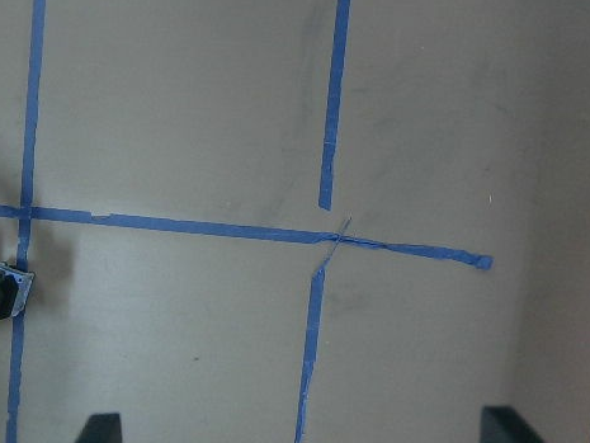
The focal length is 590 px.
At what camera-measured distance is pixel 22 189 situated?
468 millimetres

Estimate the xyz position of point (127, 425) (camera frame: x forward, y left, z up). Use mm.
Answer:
(485, 140, -170)

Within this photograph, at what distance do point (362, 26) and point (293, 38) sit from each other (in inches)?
2.13

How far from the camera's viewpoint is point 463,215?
0.48m

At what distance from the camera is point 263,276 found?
1.565ft

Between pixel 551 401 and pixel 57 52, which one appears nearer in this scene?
pixel 57 52

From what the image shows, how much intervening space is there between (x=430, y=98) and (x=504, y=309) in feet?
0.58

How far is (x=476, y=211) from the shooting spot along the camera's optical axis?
47.6 cm

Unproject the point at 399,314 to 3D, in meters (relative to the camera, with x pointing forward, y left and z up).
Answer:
(0.481, -0.083, -0.074)

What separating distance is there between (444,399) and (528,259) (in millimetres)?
130

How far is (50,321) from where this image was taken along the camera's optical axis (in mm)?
477

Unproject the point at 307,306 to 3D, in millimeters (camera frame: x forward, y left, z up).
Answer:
(480, -10, -69)

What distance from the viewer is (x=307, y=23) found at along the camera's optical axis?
461 millimetres

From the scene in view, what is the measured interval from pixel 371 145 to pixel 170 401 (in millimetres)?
266

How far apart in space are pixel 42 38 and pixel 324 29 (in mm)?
225

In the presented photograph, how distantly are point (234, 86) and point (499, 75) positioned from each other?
20.6cm

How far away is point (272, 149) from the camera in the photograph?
0.47 metres

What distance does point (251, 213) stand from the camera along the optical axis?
473 millimetres

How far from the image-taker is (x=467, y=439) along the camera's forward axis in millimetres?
491
